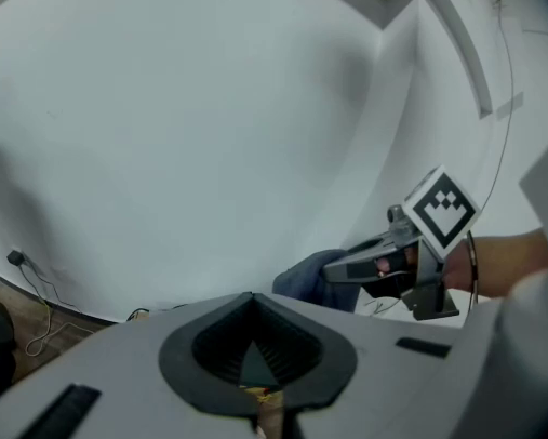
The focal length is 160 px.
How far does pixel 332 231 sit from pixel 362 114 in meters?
0.33

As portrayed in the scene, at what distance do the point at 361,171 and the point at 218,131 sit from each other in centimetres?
33.7

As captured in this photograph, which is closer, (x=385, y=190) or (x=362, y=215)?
(x=385, y=190)

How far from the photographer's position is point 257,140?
1.022 feet

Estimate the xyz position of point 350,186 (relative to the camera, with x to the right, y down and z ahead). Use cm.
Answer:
(20.0, -8.4, 40.4)

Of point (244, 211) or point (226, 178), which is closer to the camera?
point (226, 178)

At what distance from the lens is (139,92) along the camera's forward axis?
0.622 feet

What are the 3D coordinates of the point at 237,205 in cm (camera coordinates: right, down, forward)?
(-8.8, -3.3, 38.5)

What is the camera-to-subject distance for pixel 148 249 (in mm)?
367

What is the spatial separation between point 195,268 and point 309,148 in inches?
18.04

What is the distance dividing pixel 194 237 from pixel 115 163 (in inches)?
10.15

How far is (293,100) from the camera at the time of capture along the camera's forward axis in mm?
285

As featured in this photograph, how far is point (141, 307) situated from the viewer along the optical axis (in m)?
0.47

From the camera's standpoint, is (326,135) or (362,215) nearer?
(326,135)

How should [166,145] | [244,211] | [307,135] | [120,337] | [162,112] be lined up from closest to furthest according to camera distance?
[120,337]
[162,112]
[166,145]
[307,135]
[244,211]

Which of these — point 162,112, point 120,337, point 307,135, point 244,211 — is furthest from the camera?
point 244,211

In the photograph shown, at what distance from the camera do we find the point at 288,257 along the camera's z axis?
20.93 inches

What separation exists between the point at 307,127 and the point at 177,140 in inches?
10.69

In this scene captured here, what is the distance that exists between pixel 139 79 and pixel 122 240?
1.271 ft

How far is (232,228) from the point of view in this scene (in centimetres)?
41.7

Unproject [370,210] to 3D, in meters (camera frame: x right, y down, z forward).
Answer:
(0.256, -0.023, 0.409)

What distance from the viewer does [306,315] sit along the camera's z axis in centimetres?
8.0

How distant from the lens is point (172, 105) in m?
0.23
